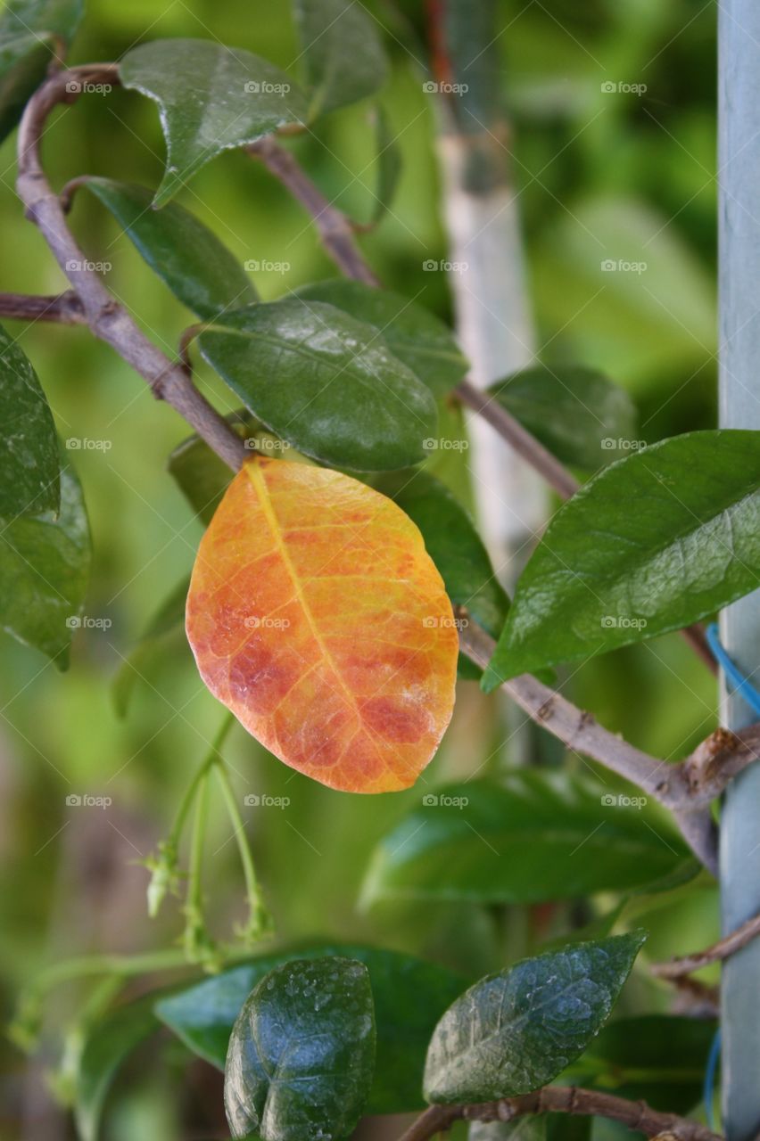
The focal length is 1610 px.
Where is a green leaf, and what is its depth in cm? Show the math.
Pixel: (519, 844)
Edges: (373, 854), (674, 835)
Apparent size = sqrt((674 - 373)^2 + (854 - 835)^2) = 302 px
Physical size: about 6.4 cm
Distance from the camera = focal length * physical size / apparent size = 1610 * 6.4 / 302 = 34.1 cm
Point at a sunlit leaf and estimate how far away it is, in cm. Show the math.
Pixel: (324, 627)
Edges: (249, 463), (397, 786)
Apparent size = sqrt((397 - 249)^2 + (786 - 463)^2) = 355 px
Physical size: about 4.8 cm
Distance from the camera = focal length * physical size / apparent size = 1610 * 4.8 / 355 = 21.8 cm
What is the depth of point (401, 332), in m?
0.278
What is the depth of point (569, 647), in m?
0.213
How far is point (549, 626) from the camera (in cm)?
21.4
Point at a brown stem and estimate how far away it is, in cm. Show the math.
Pixel: (89, 280)
Edges: (28, 105), (233, 468)
Apparent size = sqrt((233 - 28)^2 + (468 - 105)^2) = 417 px
Physical size: about 5.9 cm
Distance from the camera = focal length * physical size / apparent size = 1610 * 5.9 / 417 = 22.8 cm
